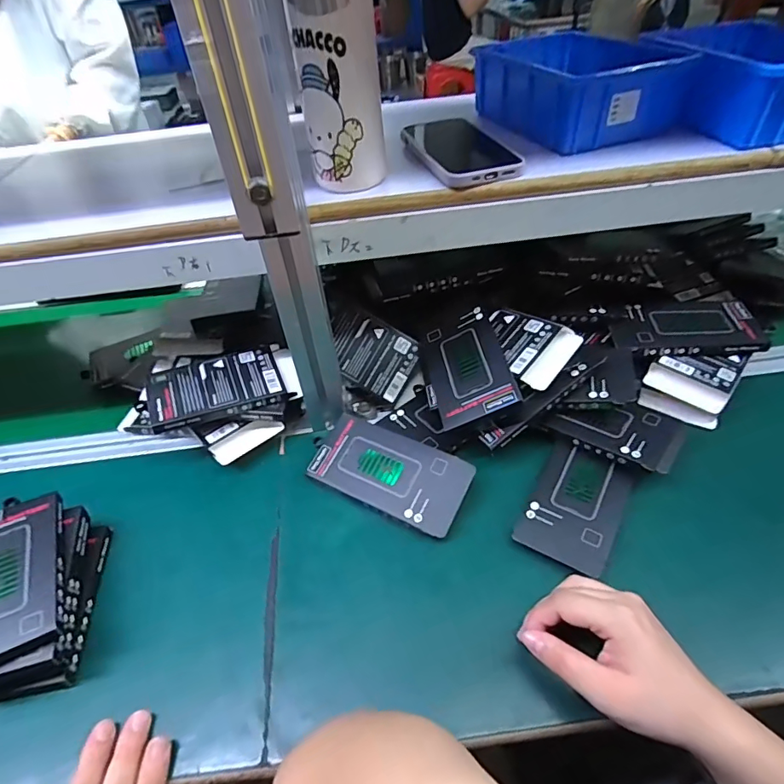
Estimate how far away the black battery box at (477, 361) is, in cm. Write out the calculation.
Edge pixels: (442, 315), (484, 417)
Physical size ≈ 11.2 cm
Size in the image = √((484 - 442)² + (417 - 315)²) = 110 px
Focal length ≈ 480 px
Depth = focal length · physical size / size in the image = 480 · 11.2 / 110 = 48.9 cm
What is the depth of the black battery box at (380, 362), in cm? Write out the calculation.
Edge pixels: (331, 322), (415, 368)
Physical size ≈ 10.8 cm
Size in the image = √((415 - 331)² + (368 - 322)²) = 96 px
Depth = focal length · physical size / size in the image = 480 · 10.8 / 96 = 54.0 cm
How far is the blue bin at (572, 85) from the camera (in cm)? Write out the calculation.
Edge pixels: (474, 86), (690, 86)
Physical size ≈ 22.3 cm
Size in the image = 690 - 474 = 216 px
Depth = focal length · physical size / size in the image = 480 · 22.3 / 216 = 49.6 cm
